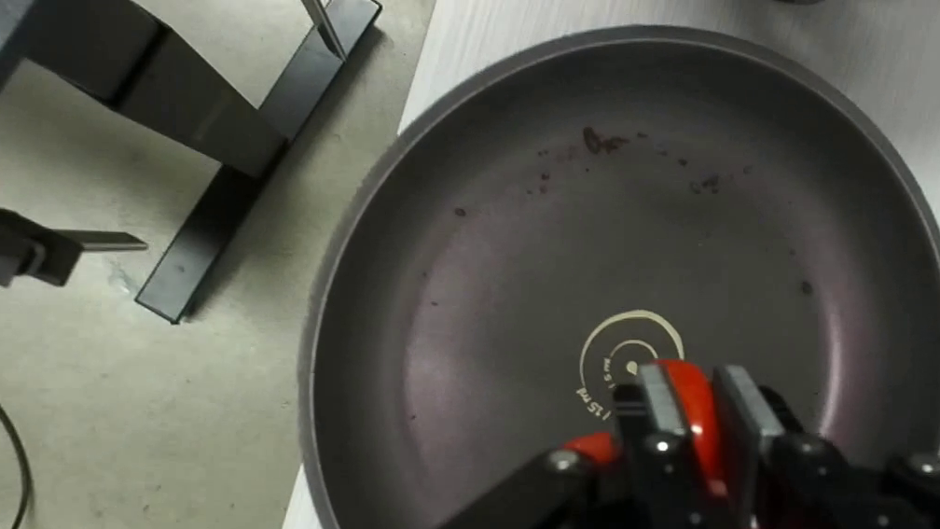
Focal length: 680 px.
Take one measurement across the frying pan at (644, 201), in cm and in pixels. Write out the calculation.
Physical size ~ 28.8 cm
Edges: (305, 342), (927, 208)
Size in pixels = sqrt((927 - 305)**2 + (342 - 208)**2) = 636 px
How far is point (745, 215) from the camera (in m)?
0.364
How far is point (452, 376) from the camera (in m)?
0.337
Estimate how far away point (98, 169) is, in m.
1.087
